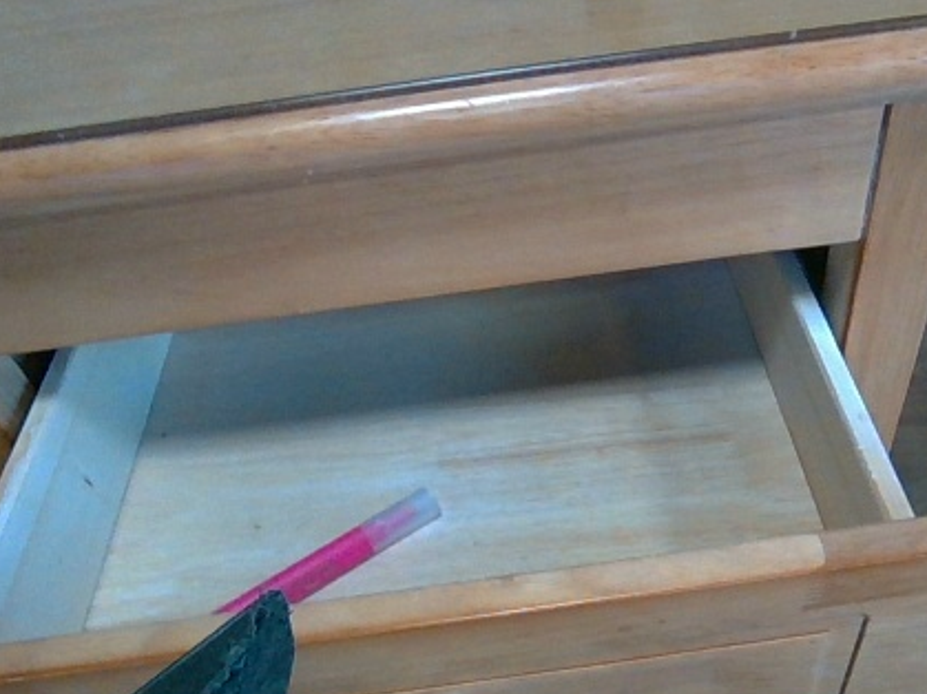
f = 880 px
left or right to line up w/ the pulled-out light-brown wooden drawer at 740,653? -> right
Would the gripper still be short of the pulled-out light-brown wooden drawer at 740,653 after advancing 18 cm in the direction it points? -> No
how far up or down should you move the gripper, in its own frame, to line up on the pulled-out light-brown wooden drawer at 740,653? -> Down 14.5 cm
